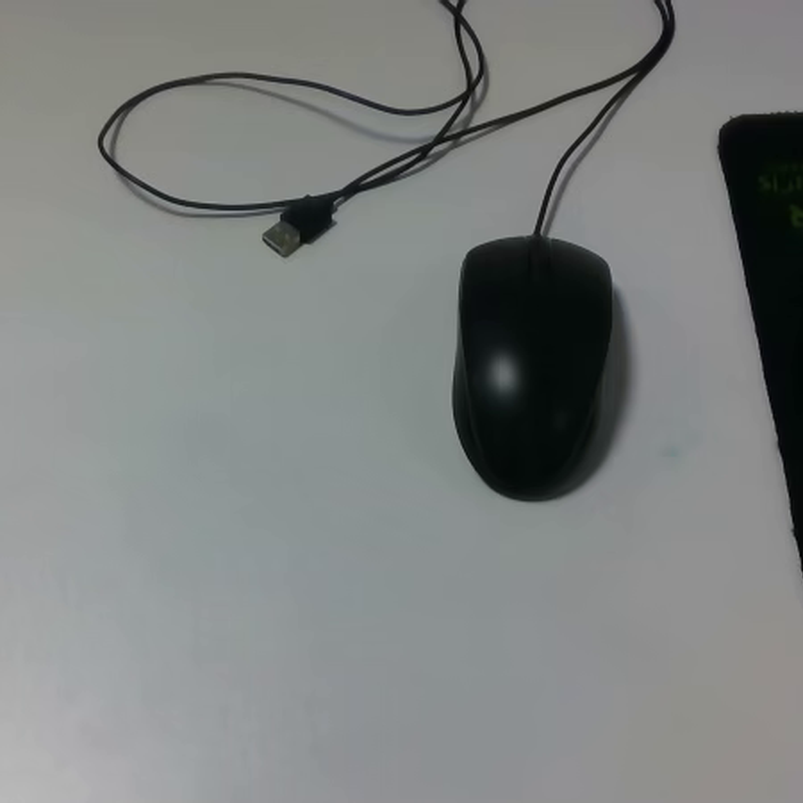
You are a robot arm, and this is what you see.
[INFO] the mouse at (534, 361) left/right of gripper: Right.
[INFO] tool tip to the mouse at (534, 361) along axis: 250 mm.
